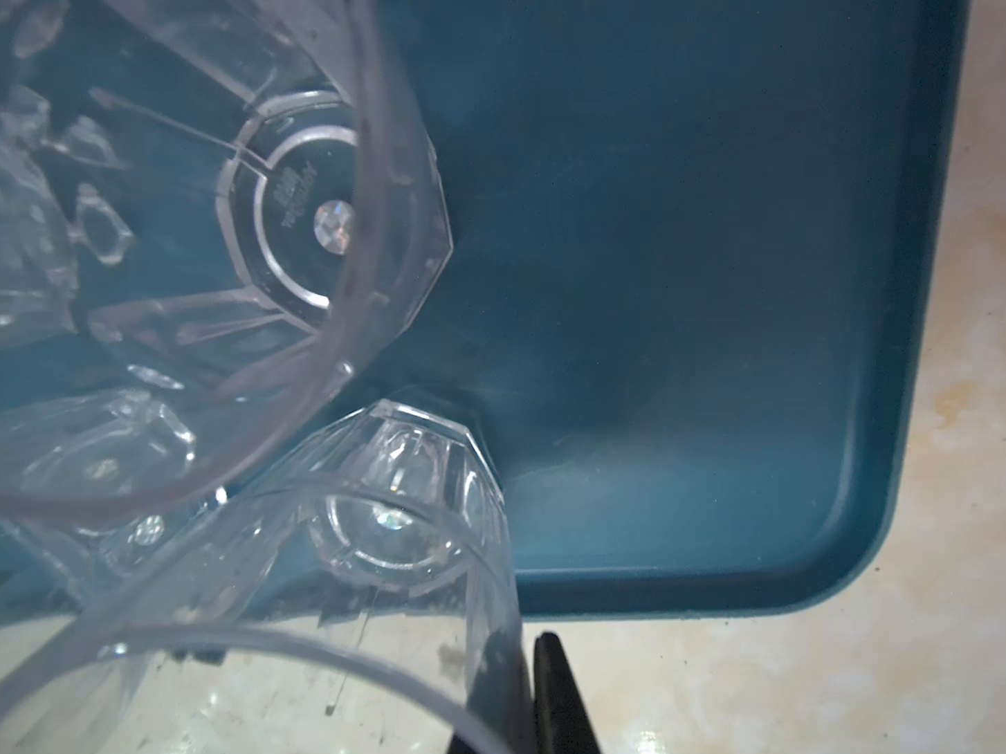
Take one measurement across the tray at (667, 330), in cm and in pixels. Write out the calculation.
True span ≈ 14.3 cm
Edge pixels: (447, 268), (920, 330)
Apparent span = √((920 − 447)² + (330 − 268)²) = 477 px
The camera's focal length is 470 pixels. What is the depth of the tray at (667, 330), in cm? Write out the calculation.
Depth = focal length × true span ÷ apparent span = 470 × 14.3 ÷ 477 = 14.1 cm
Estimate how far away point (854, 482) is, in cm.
15.3
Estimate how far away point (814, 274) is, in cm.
14.1
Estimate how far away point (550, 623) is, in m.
0.172
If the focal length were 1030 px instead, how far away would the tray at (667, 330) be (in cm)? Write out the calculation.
Depth = focal length × true span ÷ apparent span = 1030 × 14.3 ÷ 477 = 30.9 cm
